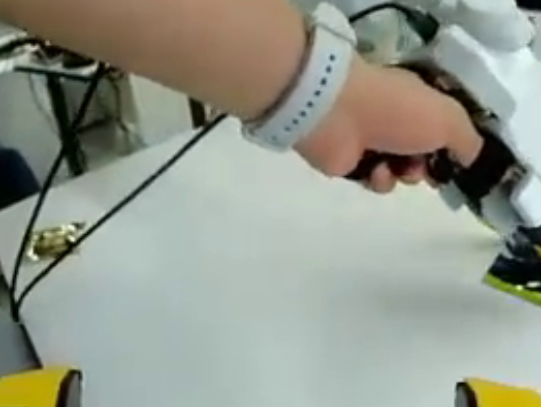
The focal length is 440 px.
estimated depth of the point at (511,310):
28cm
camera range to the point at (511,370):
23cm
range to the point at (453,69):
22cm
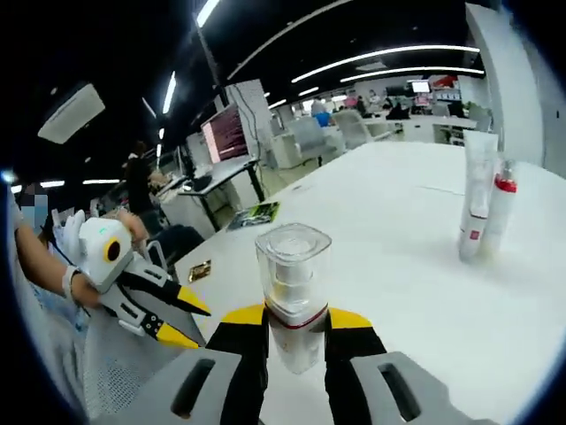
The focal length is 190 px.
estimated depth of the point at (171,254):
112cm
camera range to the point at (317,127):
257cm
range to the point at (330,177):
65cm
